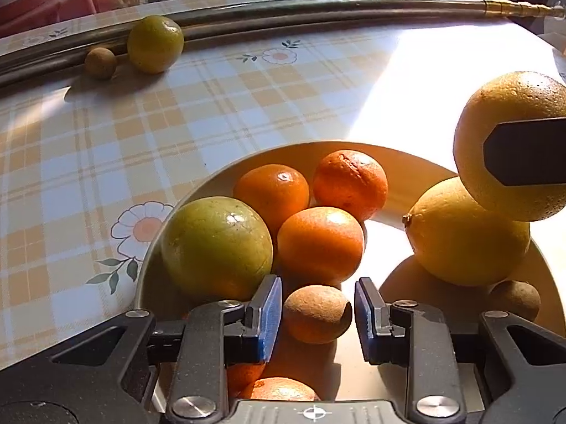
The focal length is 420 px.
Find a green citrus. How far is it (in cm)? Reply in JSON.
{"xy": [216, 247], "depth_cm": 15.0}
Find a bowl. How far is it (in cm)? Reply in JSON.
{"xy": [548, 284], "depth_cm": 17.9}
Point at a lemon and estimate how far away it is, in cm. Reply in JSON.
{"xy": [466, 236], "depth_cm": 17.3}
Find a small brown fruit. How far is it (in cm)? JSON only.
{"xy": [317, 312], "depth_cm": 14.4}
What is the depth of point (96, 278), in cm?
18.1
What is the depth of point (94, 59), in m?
0.285
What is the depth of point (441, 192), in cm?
18.8
